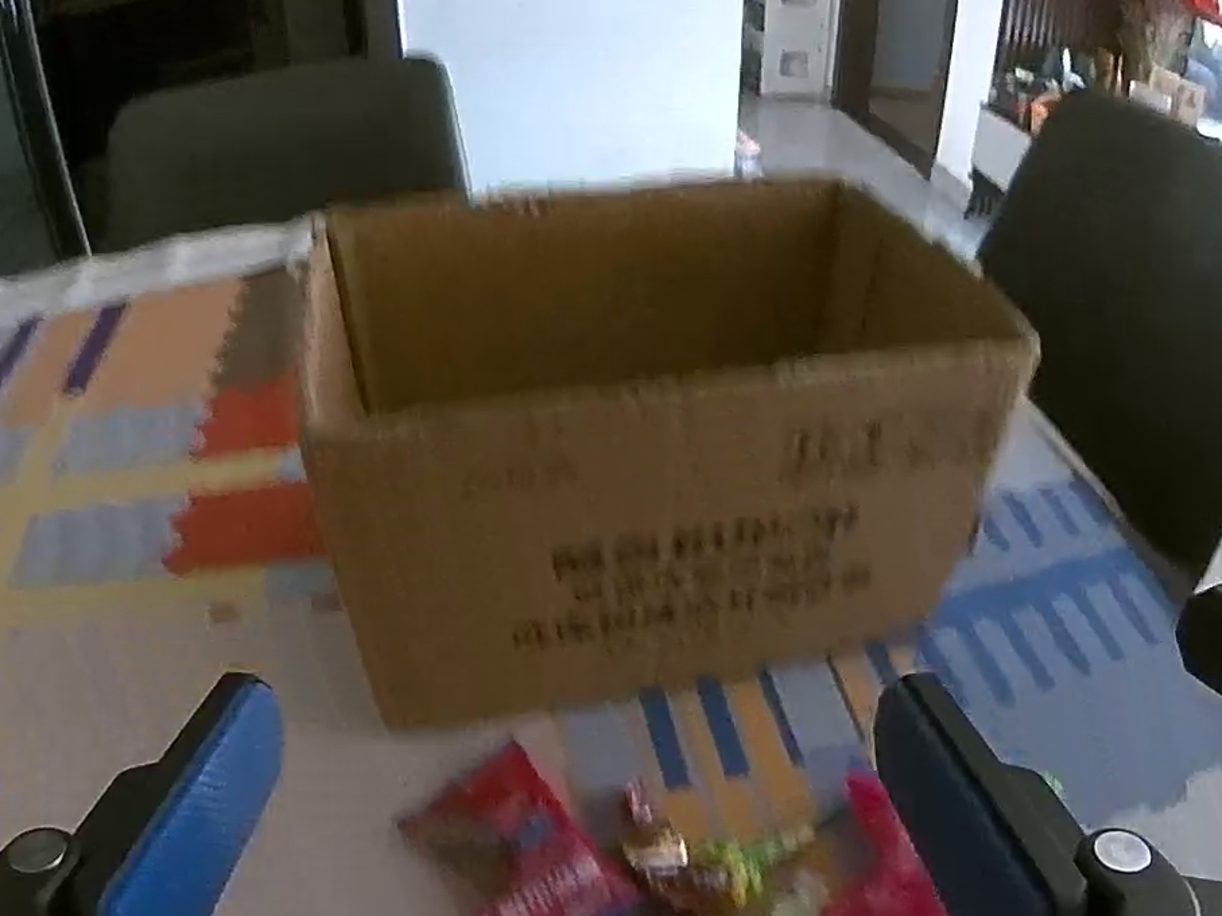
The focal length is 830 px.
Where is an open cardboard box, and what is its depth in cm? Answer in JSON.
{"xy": [670, 470], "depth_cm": 23.6}
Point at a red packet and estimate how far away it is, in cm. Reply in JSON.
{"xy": [535, 857], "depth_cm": 24.9}
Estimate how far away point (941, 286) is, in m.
0.289
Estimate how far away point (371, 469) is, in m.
0.216
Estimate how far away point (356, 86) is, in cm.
73.7
